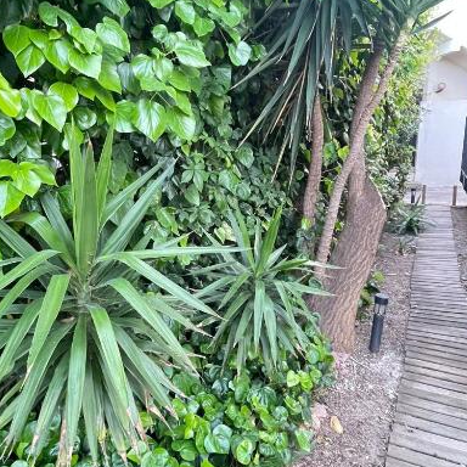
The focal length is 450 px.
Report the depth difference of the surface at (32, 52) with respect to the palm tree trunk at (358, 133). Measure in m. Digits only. -0.99
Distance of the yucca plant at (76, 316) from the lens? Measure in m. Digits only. 1.40
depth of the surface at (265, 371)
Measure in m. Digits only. 1.89
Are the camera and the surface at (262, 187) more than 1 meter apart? yes
